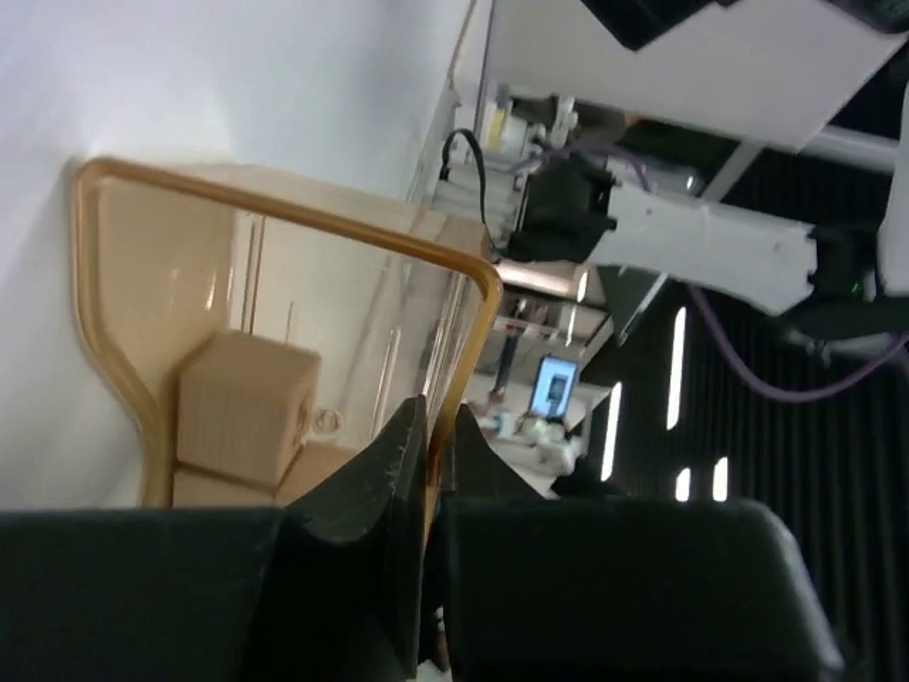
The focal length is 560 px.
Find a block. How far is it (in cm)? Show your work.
Location: (249, 409)
Edge pixels: (222, 479), (261, 337)
Span in pixels = √((261 - 222)² + (479 - 337)²) = 147 px
Real span ≈ 4.3 cm
Depth = focal length × real span / span in pixels = 560 × 4.3 / 147 = 16.4 cm
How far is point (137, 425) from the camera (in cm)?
14.2
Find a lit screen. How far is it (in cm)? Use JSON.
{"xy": [554, 384], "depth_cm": 364.2}
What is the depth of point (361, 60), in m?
0.233
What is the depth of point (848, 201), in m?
3.189
